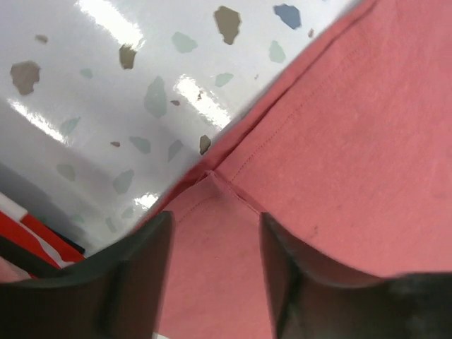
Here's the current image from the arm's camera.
How far forward of the tool tip is the red cloth @ <341, 152>, along the tool axis?
(A) 546 millimeters (B) 67 millimeters (C) 135 millimeters (D) 271 millimeters

(B)

what sideways move puts the gripper in line with the red cloth @ <341, 152>?
(A) left: 92 millimeters (B) right: 92 millimeters

(B)

